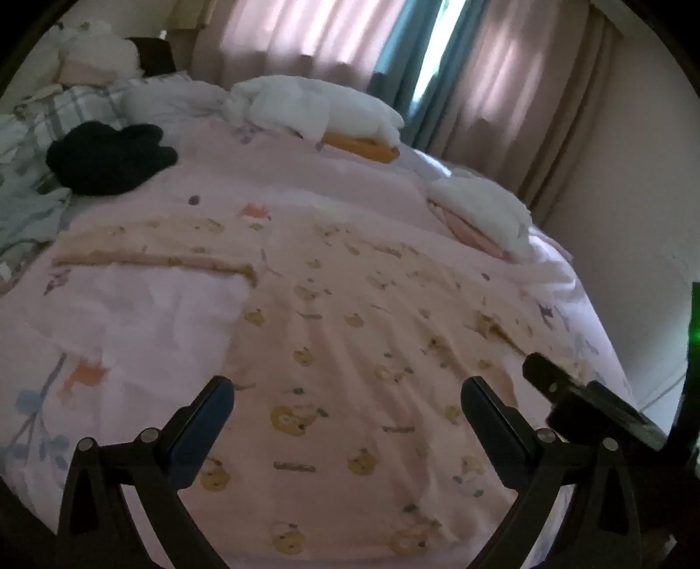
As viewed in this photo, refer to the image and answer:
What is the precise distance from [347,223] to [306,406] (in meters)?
0.38

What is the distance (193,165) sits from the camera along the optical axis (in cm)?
54.7

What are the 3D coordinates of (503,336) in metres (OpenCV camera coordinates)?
(0.247, 0.061, 0.382)

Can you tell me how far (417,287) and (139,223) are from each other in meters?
0.47

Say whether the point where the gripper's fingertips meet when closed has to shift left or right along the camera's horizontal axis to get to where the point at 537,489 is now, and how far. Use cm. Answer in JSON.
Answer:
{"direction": "right", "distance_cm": 4.6}

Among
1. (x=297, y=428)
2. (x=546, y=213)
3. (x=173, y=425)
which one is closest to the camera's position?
(x=173, y=425)

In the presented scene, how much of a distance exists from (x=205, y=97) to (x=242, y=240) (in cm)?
76.9

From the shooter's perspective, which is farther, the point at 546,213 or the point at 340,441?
the point at 546,213

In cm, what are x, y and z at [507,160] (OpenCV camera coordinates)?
(89.9, -78.4, 121.2)

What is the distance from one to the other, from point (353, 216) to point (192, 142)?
1.713ft

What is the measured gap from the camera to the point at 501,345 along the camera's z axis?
1.211 feet

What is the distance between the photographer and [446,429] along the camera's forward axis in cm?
23.0

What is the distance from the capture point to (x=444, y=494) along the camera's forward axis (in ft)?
0.59

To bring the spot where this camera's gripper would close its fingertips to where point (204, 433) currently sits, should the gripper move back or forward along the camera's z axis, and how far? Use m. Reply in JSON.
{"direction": "back", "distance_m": 0.055}

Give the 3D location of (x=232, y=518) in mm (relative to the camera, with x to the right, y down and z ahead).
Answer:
(-82, 154, 130)

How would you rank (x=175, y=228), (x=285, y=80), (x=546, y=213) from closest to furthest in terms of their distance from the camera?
(x=175, y=228)
(x=285, y=80)
(x=546, y=213)

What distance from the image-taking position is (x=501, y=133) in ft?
3.66

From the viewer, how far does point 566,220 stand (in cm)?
116.9

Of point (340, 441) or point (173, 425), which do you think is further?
point (340, 441)

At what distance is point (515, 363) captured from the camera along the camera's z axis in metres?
0.36

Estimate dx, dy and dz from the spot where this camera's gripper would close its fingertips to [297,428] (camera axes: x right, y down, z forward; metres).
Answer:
(-0.042, 0.069, 0.066)

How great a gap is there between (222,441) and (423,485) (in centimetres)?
16.9

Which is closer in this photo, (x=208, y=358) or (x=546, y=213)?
(x=208, y=358)

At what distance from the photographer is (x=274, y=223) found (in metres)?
0.45

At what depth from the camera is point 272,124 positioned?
0.58 m

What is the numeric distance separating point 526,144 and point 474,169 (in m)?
0.39

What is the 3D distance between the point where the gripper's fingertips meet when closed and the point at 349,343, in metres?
0.15
